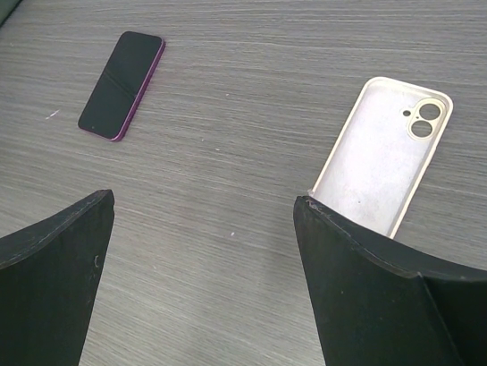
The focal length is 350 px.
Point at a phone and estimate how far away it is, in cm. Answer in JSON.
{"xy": [116, 96], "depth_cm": 43.7}
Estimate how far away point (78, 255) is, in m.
0.111
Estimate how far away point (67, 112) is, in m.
0.472
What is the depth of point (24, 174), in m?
0.470
